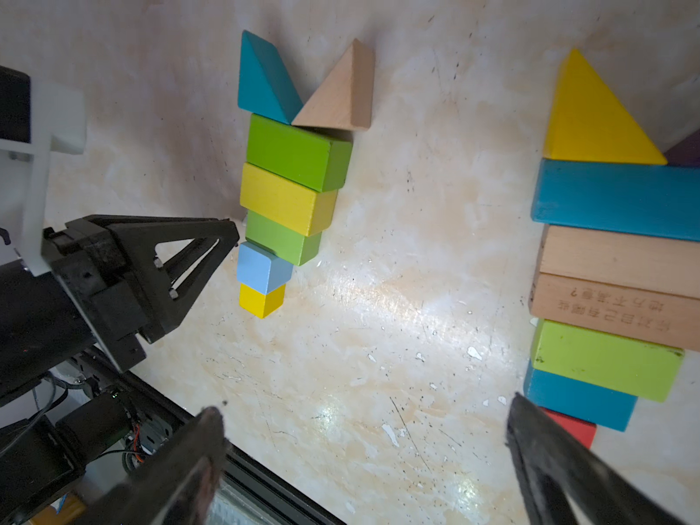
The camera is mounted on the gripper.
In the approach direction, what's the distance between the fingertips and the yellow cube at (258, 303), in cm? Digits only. 12.5
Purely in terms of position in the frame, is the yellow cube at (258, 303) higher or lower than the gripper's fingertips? Higher
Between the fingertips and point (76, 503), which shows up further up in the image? The fingertips
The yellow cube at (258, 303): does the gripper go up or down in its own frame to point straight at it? down
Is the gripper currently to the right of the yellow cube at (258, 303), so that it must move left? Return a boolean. True
